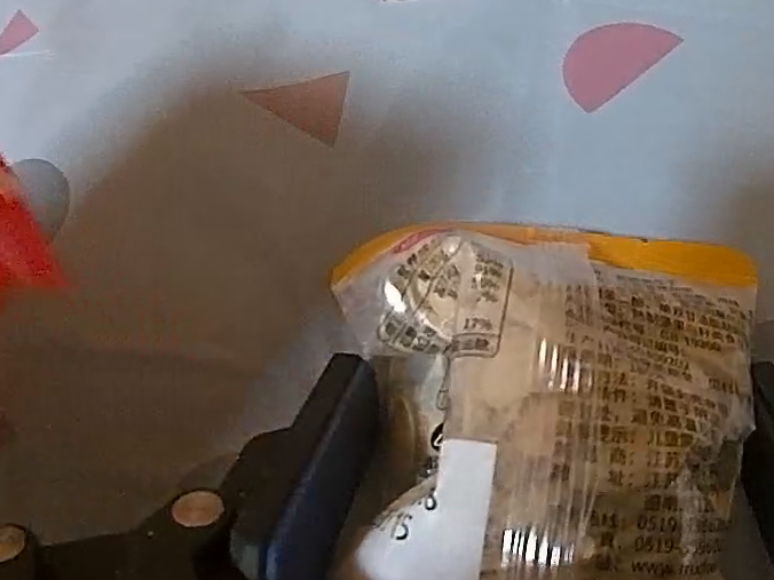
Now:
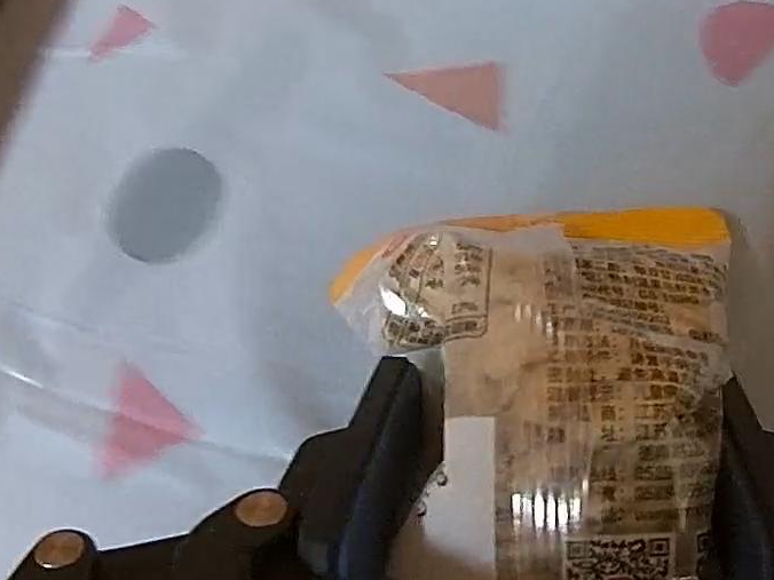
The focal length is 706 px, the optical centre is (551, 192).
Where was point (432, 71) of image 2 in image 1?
[283, 88]
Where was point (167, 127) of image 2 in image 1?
[35, 135]
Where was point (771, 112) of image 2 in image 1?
[629, 140]
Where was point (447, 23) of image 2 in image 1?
[307, 39]
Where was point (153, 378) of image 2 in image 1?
out of view
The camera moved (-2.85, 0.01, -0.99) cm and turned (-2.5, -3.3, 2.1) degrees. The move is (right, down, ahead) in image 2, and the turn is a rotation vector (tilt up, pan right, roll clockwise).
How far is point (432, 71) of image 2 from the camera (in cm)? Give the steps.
Match in image 1: (283, 88)
Lens distortion: too large to triangulate
Estimated depth ≈ 18.2 cm
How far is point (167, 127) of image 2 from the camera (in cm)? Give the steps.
Match in image 1: (35, 135)
Lens distortion: too large to triangulate
Estimated depth ≈ 17.4 cm
